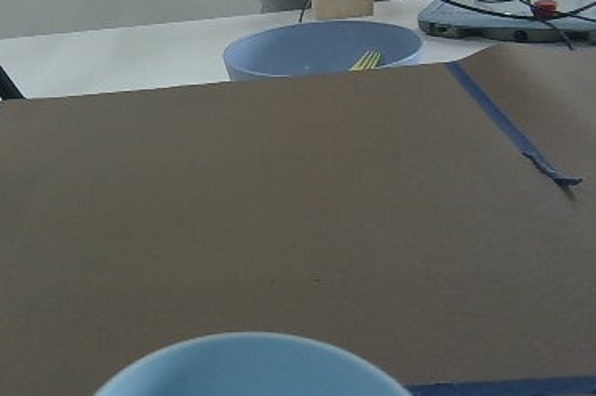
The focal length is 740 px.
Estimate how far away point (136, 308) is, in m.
0.354
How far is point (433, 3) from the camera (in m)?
1.106
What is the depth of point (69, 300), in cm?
36.8
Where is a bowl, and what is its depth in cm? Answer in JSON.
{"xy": [313, 47], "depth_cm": 81.8}
